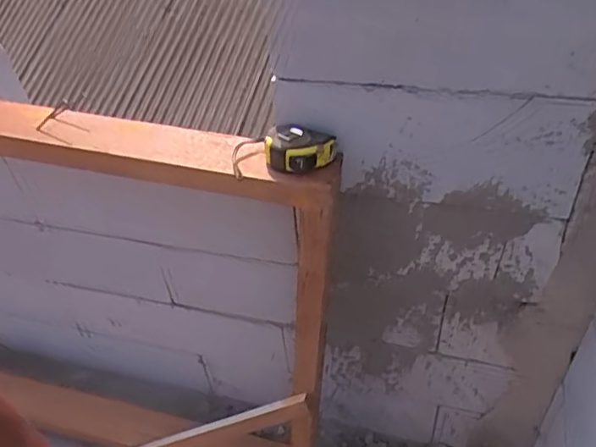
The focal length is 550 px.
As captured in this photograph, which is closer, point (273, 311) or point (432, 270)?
point (432, 270)

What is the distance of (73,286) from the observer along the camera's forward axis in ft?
4.367

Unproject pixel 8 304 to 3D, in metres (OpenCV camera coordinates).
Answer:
(-0.772, 0.216, 1.459)

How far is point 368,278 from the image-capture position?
3.313 feet

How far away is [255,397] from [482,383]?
602 millimetres

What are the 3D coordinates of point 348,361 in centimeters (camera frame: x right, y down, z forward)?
(11.1, 30.3, 120.3)

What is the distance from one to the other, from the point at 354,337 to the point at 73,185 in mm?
647

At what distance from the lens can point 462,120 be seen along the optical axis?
74.1 cm

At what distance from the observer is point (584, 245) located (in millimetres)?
821

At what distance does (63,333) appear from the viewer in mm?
1500

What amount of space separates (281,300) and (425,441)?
54.1 centimetres

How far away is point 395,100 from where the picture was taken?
74.8 cm

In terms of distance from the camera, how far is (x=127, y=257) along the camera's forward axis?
1187 millimetres

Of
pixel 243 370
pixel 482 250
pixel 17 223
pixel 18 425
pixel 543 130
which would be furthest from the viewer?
pixel 243 370

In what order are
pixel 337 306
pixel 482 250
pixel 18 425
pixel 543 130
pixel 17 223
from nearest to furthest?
pixel 18 425 < pixel 543 130 < pixel 482 250 < pixel 337 306 < pixel 17 223

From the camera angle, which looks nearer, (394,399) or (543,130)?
(543,130)

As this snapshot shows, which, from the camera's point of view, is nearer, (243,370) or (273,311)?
(273,311)

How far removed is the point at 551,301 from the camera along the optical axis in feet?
2.989

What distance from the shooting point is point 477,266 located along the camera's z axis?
90.9 centimetres

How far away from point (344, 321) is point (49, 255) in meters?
0.701

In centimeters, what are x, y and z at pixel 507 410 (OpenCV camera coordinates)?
(44.5, 39.6, 116.0)

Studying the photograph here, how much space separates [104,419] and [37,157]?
0.817 m

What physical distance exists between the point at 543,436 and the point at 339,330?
485mm
